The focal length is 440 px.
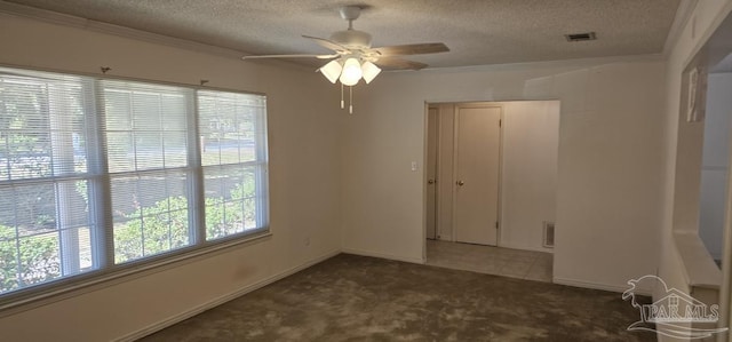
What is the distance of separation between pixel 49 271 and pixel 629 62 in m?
5.06

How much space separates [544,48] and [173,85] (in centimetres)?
318

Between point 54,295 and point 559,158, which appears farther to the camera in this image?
point 559,158

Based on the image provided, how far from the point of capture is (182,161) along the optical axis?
3.74 metres

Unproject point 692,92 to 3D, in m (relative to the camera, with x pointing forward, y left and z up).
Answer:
(2.65, -1.95, 0.47)

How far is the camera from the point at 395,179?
5559 mm

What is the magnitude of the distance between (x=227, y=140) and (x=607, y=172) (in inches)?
146

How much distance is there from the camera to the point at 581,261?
4.57m

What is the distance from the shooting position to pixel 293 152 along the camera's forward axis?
4.96 m

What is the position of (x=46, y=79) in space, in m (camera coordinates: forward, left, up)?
(2.84, 2.04, 0.58)

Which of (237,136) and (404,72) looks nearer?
(237,136)

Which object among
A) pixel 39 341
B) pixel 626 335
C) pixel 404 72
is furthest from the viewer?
pixel 404 72

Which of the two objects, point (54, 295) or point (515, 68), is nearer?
point (54, 295)

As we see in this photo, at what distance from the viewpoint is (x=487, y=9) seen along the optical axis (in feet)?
8.71

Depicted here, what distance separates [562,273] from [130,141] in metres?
4.25

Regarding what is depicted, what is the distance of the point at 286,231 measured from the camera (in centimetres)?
494

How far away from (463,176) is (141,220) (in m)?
4.32

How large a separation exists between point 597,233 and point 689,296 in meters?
2.33

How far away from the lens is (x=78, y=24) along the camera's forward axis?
117 inches

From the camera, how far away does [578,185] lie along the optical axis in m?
4.54

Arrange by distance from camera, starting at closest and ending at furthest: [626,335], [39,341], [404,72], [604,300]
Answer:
[39,341]
[626,335]
[604,300]
[404,72]

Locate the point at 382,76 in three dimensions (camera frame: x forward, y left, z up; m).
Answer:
(5.50, -0.21, 1.18)

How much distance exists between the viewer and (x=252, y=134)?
14.5 feet
